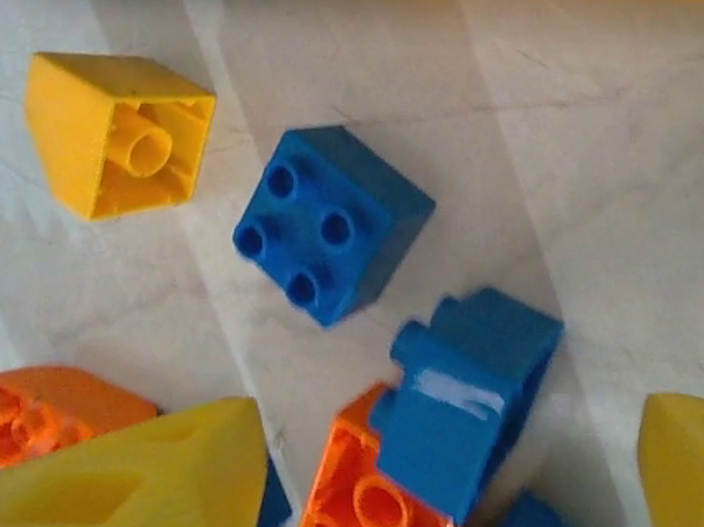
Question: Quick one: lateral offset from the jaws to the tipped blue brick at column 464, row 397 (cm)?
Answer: 0.3cm right

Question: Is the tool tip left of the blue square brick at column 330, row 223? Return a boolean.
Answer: False

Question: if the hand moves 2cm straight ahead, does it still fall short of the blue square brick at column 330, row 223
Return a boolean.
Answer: True

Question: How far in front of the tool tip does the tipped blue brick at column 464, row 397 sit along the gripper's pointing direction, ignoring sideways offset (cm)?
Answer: 1.6cm

